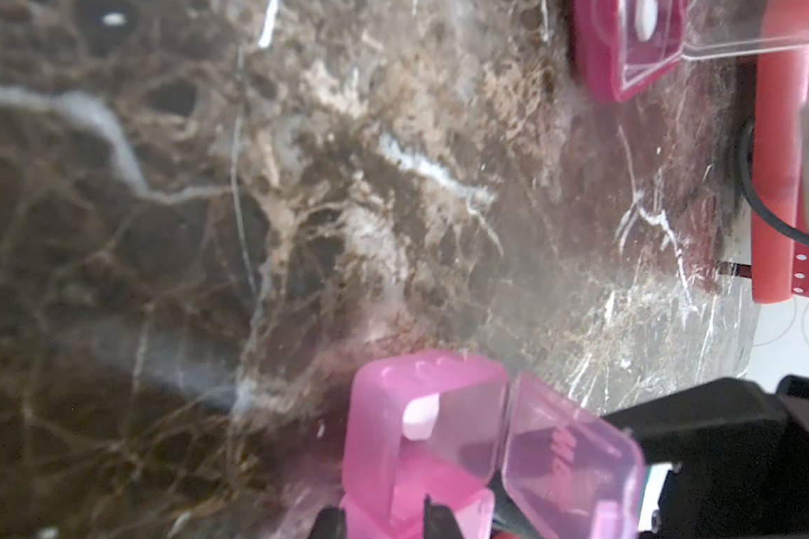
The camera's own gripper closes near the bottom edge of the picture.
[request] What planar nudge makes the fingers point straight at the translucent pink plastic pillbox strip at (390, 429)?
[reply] Right by 0.2 centimetres, up by 2.0 centimetres.
